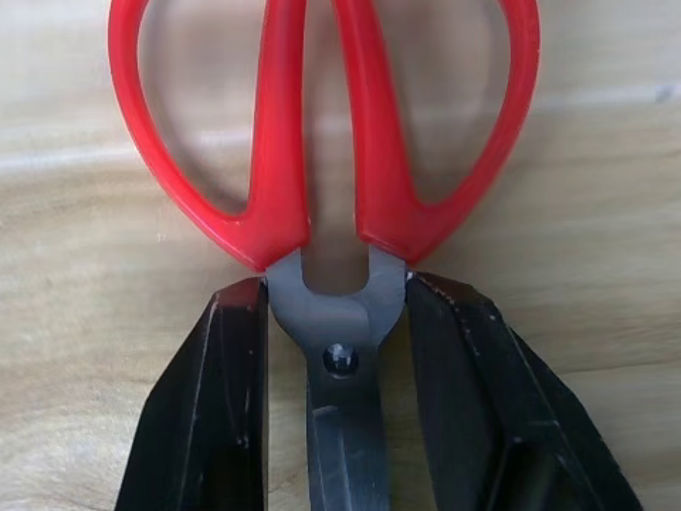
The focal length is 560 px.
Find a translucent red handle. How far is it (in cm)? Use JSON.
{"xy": [395, 222], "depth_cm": 10.6}
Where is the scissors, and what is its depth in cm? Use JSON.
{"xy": [341, 332], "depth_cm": 9.9}
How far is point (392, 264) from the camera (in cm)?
10.4
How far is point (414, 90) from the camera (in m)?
0.12
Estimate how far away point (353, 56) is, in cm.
11.4
